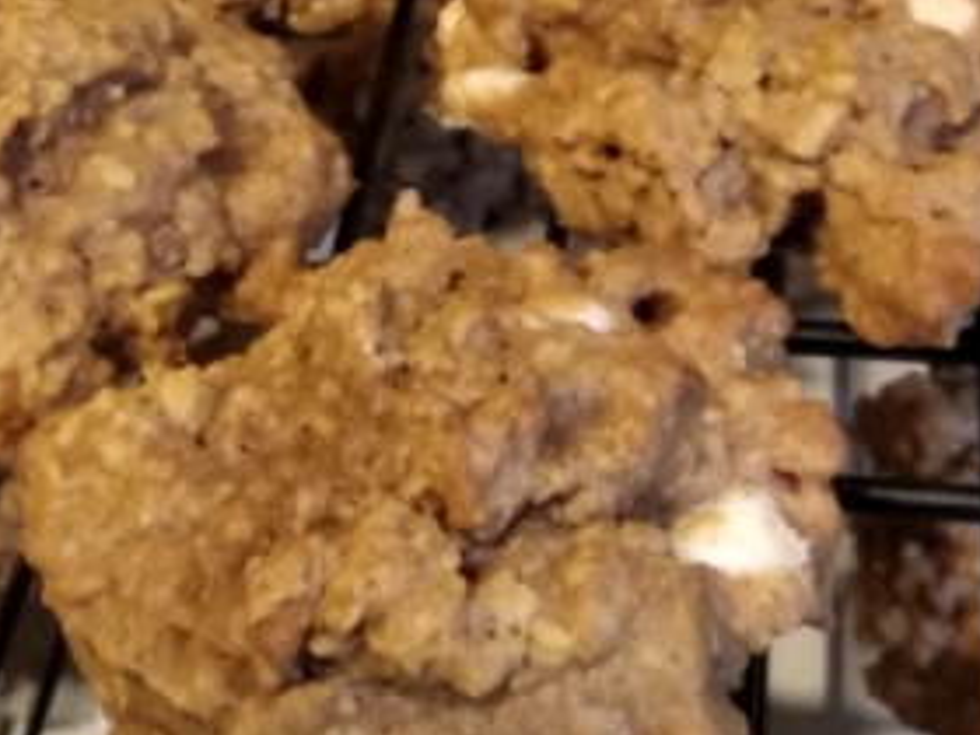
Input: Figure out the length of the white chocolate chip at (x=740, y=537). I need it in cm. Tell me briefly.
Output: The actual length of the white chocolate chip at (x=740, y=537) is close to 1.1 centimetres.
